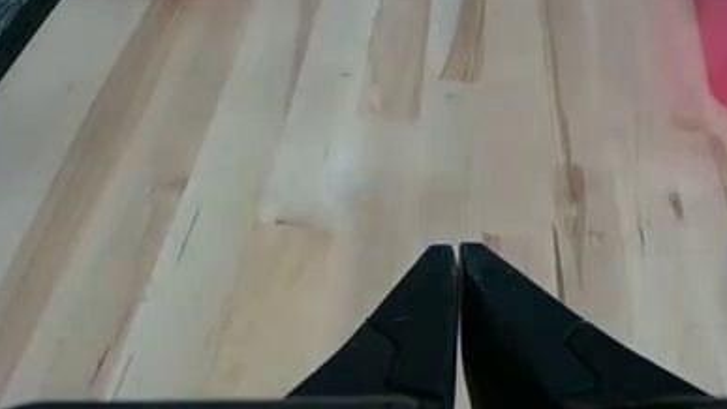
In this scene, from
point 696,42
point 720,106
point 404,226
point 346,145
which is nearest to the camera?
point 404,226

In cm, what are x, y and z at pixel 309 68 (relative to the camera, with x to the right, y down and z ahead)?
(-3.8, -9.7, 43.4)

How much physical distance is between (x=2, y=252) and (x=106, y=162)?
0.073 meters

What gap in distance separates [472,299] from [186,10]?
1.423 ft

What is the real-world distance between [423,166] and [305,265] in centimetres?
10.2

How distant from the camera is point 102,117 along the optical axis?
39.6 cm

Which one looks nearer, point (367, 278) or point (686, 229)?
point (367, 278)

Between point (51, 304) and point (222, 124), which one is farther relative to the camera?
point (222, 124)

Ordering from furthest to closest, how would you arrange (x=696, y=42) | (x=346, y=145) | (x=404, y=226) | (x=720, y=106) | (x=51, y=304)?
(x=696, y=42) → (x=720, y=106) → (x=346, y=145) → (x=404, y=226) → (x=51, y=304)

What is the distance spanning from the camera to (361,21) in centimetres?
46.8

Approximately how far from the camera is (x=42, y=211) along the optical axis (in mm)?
353

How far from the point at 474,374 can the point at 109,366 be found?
10.16 inches

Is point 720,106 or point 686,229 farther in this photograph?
point 720,106

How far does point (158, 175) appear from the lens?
372 millimetres

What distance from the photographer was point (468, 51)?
0.457 metres

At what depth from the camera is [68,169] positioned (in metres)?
0.370

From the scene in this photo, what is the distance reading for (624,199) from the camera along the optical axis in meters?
0.383

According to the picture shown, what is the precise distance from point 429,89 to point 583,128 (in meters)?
0.112

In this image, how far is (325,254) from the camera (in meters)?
0.348

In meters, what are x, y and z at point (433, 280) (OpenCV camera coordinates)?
(0.010, 0.011, 0.089)

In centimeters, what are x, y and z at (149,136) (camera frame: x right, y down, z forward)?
(-13.2, -4.3, 38.9)

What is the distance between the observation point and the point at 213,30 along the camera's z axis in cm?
45.0

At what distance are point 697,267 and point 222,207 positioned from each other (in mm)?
284
